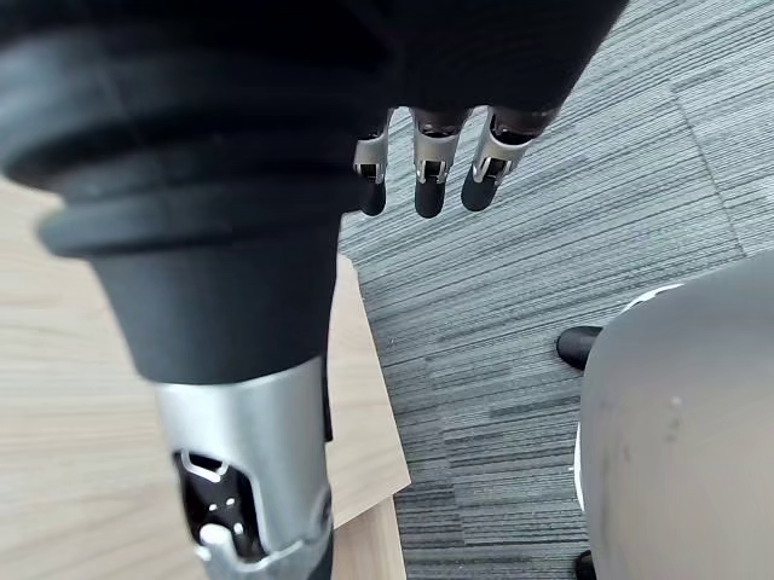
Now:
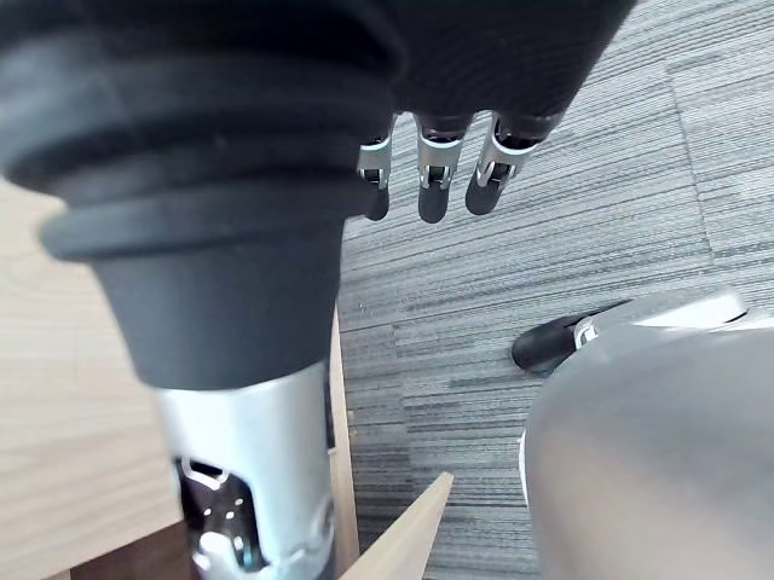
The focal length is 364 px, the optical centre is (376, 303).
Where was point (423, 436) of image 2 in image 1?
[467, 471]
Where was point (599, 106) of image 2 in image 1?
[609, 131]
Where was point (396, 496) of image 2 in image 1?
[443, 537]
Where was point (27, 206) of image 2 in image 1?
hidden
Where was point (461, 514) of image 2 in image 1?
[516, 553]
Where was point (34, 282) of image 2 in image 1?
[100, 333]
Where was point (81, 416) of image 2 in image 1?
[141, 457]
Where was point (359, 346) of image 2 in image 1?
[393, 381]
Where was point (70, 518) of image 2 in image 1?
[132, 560]
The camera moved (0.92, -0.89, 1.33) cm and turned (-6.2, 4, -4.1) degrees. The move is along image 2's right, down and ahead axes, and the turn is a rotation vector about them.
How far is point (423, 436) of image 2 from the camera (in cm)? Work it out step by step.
Same point in image 1: (467, 471)
Lens distortion: small
Without the rotation = (467, 471) rotated by (6.2, -4, 4.1) degrees = (427, 428)
Disparity in y = 428 - 436 = -8 px, too small to triangulate
Depth by eye ≈ 62.2 cm
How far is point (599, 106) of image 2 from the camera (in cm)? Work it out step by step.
Same point in image 1: (609, 131)
Lens distortion: small
Without the rotation = (609, 131) rotated by (6.2, -4, 4.1) degrees = (599, 106)
Disparity in x = 599 - 599 = 0 px, too small to triangulate
Depth by eye ≈ 55.9 cm
